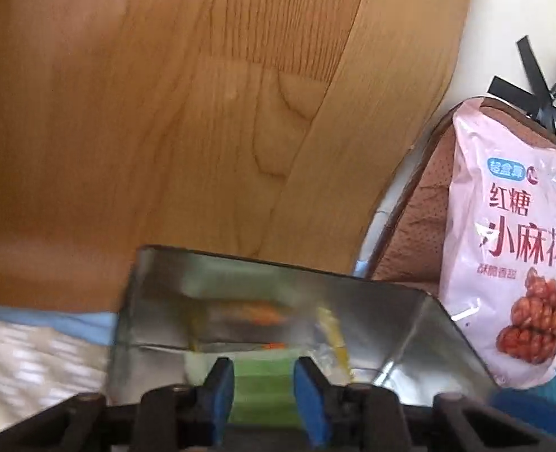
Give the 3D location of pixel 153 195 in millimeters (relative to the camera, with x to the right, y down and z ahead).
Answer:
(-89, -23, 291)

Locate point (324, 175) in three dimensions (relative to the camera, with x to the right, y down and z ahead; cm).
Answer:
(3.6, -3.9, 32.1)

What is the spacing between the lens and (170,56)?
9.35 inches

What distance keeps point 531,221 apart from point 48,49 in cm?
37.1

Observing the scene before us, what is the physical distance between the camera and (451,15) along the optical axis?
0.256 meters

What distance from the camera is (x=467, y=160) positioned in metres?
0.303

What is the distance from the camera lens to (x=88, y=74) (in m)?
0.228

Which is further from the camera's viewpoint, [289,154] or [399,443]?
[289,154]

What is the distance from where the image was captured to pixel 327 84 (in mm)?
270

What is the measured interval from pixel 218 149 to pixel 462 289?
214mm

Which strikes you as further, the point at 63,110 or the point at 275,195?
the point at 275,195

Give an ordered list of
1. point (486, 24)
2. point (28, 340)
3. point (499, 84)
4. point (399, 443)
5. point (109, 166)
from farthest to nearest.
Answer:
point (499, 84)
point (486, 24)
point (109, 166)
point (28, 340)
point (399, 443)

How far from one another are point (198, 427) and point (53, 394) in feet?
0.533

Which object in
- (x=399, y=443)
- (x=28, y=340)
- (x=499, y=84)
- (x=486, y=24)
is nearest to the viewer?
(x=399, y=443)

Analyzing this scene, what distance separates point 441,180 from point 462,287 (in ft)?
0.313

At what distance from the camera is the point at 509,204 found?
29.7 centimetres

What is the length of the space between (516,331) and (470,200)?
0.116 meters

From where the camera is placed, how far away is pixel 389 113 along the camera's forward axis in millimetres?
293

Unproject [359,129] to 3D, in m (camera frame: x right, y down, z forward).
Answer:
(0.059, -0.071, 0.298)

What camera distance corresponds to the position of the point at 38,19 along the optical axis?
0.200 metres

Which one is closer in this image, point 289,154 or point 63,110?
point 63,110

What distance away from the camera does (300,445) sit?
149 mm

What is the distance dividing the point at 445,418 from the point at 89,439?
0.078 metres
